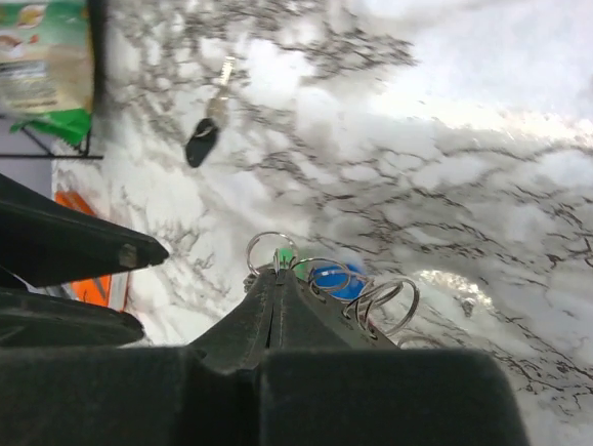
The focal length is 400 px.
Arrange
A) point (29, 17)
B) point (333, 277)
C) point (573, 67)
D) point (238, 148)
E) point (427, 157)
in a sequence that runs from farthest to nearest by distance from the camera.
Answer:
point (29, 17)
point (238, 148)
point (333, 277)
point (427, 157)
point (573, 67)

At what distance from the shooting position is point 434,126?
7.36 inches

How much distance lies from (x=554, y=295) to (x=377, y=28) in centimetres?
14.8

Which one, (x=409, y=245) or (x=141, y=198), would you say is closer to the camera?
(x=409, y=245)

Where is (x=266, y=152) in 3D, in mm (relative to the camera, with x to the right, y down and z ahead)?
(-20, -47, 268)

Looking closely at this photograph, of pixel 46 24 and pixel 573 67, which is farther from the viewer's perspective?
pixel 46 24

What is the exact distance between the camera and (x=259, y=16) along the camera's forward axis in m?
0.260

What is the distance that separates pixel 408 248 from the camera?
202 millimetres

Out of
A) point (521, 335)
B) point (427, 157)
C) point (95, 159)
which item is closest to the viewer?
point (521, 335)

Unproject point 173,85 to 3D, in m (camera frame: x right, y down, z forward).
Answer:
(-0.104, -0.116, 0.339)

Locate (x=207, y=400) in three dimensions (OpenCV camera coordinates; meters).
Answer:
(-0.010, 0.019, 0.043)

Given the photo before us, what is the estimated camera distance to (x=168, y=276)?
377 mm

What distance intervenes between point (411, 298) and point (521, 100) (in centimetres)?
10.3

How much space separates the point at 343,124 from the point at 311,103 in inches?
1.08

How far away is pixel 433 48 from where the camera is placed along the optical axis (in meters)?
0.184

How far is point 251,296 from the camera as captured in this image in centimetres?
11.3

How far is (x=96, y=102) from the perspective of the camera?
0.456m

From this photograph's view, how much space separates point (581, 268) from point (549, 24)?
94 millimetres

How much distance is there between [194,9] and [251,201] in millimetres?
159

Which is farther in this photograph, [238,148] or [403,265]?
[238,148]

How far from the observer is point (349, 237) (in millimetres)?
227

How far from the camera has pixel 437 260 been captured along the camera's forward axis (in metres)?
0.192

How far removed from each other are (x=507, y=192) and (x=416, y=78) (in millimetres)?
68
